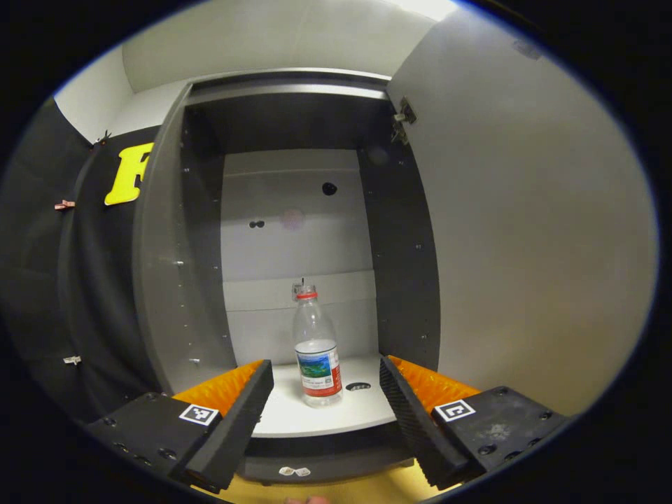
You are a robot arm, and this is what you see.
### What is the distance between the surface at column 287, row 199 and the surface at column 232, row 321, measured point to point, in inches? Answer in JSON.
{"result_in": 14.0}

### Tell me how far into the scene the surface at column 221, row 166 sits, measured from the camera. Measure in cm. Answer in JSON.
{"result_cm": 48.0}

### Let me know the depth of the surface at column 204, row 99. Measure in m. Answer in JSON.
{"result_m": 0.237}

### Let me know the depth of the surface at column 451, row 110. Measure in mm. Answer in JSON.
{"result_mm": 197}

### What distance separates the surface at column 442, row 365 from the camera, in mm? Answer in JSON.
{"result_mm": 252}

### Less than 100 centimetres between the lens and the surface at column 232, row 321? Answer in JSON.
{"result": true}

